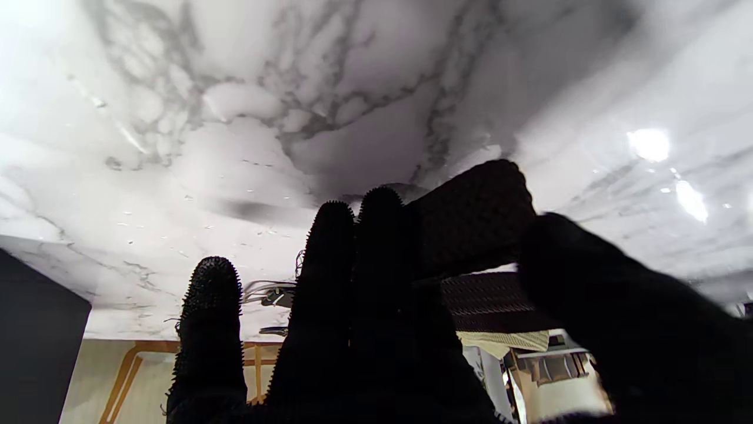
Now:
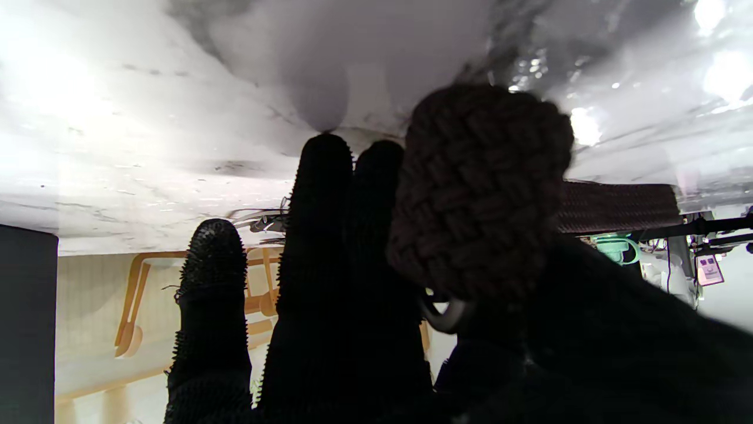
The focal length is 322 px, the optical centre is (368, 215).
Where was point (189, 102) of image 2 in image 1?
[264, 182]
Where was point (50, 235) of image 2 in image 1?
[87, 304]
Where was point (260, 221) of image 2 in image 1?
[273, 291]
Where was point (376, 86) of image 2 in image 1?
[370, 176]
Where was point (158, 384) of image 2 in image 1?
out of view
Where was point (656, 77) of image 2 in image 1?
[532, 175]
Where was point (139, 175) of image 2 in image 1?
[202, 237]
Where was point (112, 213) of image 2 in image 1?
[156, 278]
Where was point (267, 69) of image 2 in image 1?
[313, 165]
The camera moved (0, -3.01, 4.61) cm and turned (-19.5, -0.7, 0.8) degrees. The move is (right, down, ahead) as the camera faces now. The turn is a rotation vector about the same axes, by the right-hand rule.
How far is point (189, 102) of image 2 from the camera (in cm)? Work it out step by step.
In image 1: (264, 182)
Lens distortion: small
With the camera's turn undone = (264, 182) rotated by (19.5, 0.7, -0.8) degrees = (257, 65)
Disparity in x = 257 - 189 = 68 px
Pixels from centre = 257 - 368 = -111 px
Depth = (focal length · move right - pixels from centre · move ahead) / disparity = (322 · 0 - (-111) · 4.61) / 68 = (0 - (-511.71)) / 68 = 511.71 / 68 = 7.5 cm
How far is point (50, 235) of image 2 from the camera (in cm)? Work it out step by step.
In image 1: (87, 304)
Lens distortion: small
With the camera's turn undone = (87, 304) rotated by (19.5, 0.7, -0.8) degrees = (104, 196)
Disparity in x = 104 - 50 = 54 px
Pixels from centre = 104 - 368 = -264 px
Depth = (focal length · move right - pixels from centre · move ahead) / disparity = (322 · 0 - (-264) · 4.61) / 54 = (0 - (-1217.04)) / 54 = 1217.04 / 54 = 22.5 cm
